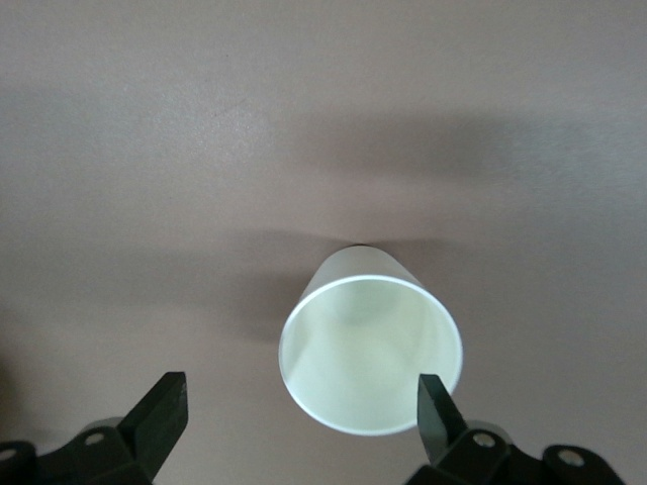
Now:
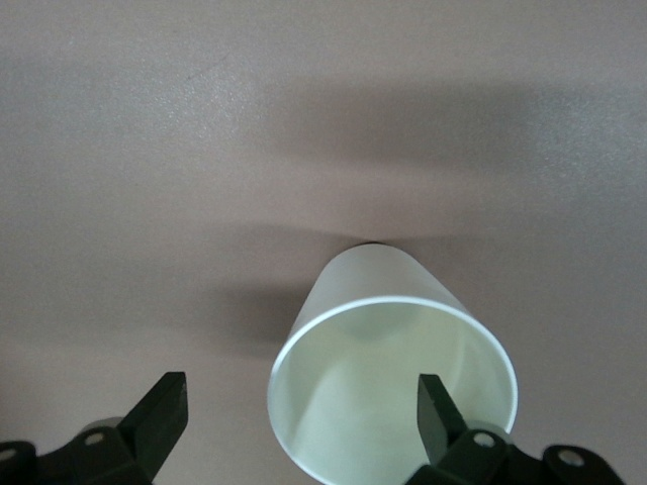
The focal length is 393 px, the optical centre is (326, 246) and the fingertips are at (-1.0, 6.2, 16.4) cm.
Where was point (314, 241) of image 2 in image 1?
[313, 244]
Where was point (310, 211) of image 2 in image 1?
[310, 219]
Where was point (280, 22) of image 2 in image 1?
[288, 73]
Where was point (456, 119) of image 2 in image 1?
[434, 144]
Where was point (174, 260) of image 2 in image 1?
[198, 259]
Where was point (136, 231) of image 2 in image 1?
[168, 236]
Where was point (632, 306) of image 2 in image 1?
[577, 298]
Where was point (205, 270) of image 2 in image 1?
[224, 268]
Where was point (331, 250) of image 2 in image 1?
[326, 251]
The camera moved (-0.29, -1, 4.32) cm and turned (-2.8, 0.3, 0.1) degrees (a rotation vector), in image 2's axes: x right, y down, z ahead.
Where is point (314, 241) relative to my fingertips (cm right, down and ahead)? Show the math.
In image 1: (313, 244)
Lens distortion: small
With the camera's turn undone = (313, 244) rotated by (2.8, -0.3, -0.1) degrees = (311, 225)
Shift in y = 225 - 241 = -16 px
Pixels from centre = 225 - 246 = -21 px
Depth = (focal length · move down - pixels from centre · move ahead) / shift = (393 · (-1) - (-21) · 4.32) / (-16) = (-393 - (-90.72)) / (-16) = -302.28 / (-16) = 18.9 cm
Right of the camera = (x - centre x) · depth / focal length = (314 - 326) · 18.9 / 393 = -0.6 cm
Down from the camera = (y - centre y) · depth / focal length = (241 - 246) · 18.9 / 393 = -0.2 cm
From the fingertips = (right, down, depth) - fingertips = (-0.6, -0.2, 18.9) - (-1.0, 6.2, 16.4) = (0.4, -6.4, 2.5) cm
Would the fingertips close on that exact spot? no
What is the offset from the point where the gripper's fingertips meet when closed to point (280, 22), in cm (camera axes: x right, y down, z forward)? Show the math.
In image 1: (288, 73)
Lens distortion: small
With the camera's turn undone = (288, 73) rotated by (2.8, -0.3, -0.1) degrees = (285, 50)
Shift in y = 50 - 22 = 28 px
Pixels from centre = 50 - 246 = -196 px
Depth = (focal length · move down - pixels from centre · move ahead) / shift = (393 · (-1) - (-196) · 4.32) / 28 = (-393 - (-846.72)) / 28 = 453.72 / 28 = 16.2 cm
Right of the camera = (x - centre x) · depth / focal length = (280 - 326) · 16.2 / 393 = -1.9 cm
Down from the camera = (y - centre y) · depth / focal length = (22 - 246) · 16.2 / 393 = -9.2 cm
From the fingertips = (right, down, depth) - fingertips = (-1.9, -9.2, 16.2) - (-1.0, 6.2, 16.4) = (-0.9, -15.4, -0.2) cm
Would the fingertips close on that exact spot? no
